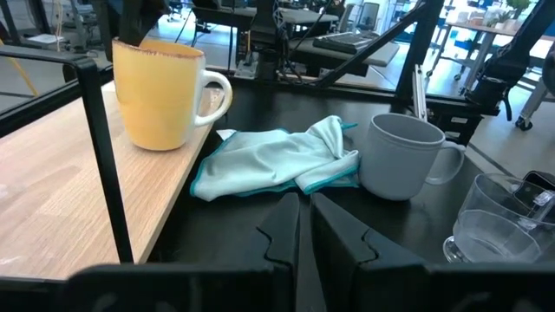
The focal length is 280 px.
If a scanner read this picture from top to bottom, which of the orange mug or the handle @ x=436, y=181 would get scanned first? the orange mug
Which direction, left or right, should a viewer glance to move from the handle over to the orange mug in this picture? left
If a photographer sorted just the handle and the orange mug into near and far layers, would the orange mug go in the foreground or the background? the foreground
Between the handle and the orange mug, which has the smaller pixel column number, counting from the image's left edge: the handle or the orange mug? the orange mug
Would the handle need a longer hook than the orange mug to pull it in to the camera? yes
